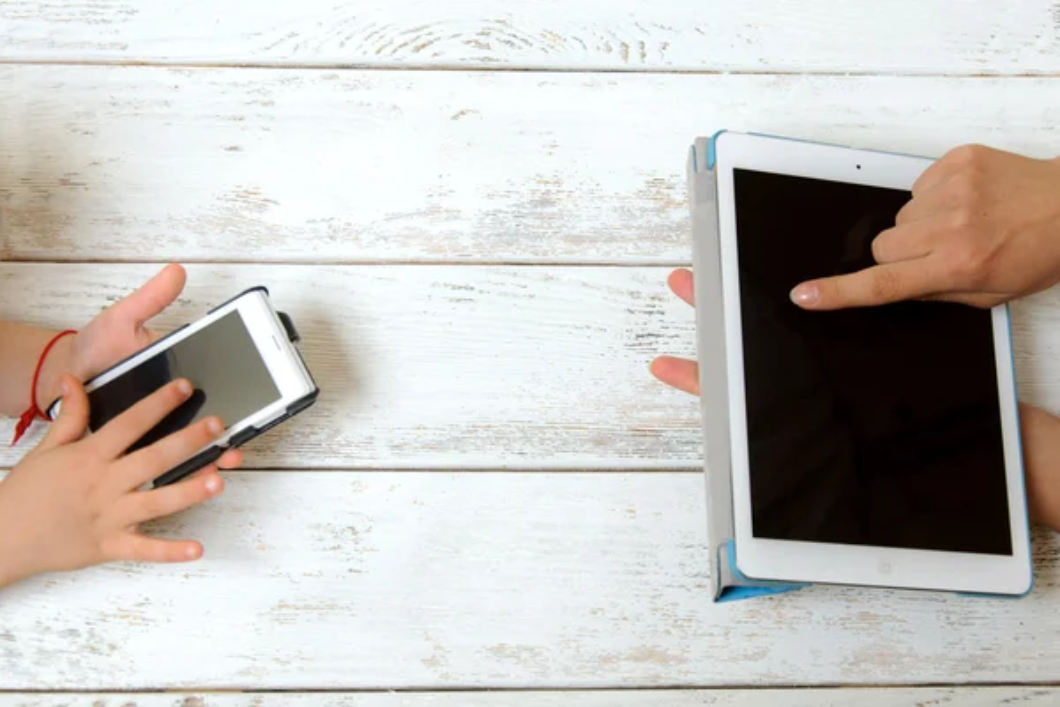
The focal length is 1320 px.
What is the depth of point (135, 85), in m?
0.77
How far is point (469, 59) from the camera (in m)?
0.78
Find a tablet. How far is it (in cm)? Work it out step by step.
Location: (859, 391)
Endpoints: (764, 136), (937, 589)
Size in pixels = √((937 - 764)² + (589 - 136)²) = 485 px
Actual size ≈ 25.3 cm
Depth = focal length × actual size / size in pixels = 1320 × 25.3 / 485 = 68.9 cm
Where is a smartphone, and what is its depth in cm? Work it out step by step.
Location: (218, 372)
Endpoints: (52, 418), (299, 354)
Size in pixels = √((299 - 52)² + (418 - 354)²) = 255 px
Actual size ≈ 13.7 cm
Depth = focal length × actual size / size in pixels = 1320 × 13.7 / 255 = 70.9 cm
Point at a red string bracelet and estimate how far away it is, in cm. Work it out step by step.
Location: (34, 405)
Endpoints: (13, 446), (62, 331)
Size in pixels = √((62 - 13)² + (446 - 331)²) = 125 px
Actual size ≈ 6.8 cm
Depth = focal length × actual size / size in pixels = 1320 × 6.8 / 125 = 71.8 cm
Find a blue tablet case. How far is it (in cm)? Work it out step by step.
Location: (719, 386)
Endpoints: (695, 142), (744, 598)
Size in pixels = √((744 - 695)² + (598 - 142)²) = 459 px
Actual size ≈ 23.8 cm
Depth = focal length × actual size / size in pixels = 1320 × 23.8 / 459 = 68.4 cm
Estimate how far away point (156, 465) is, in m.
0.69
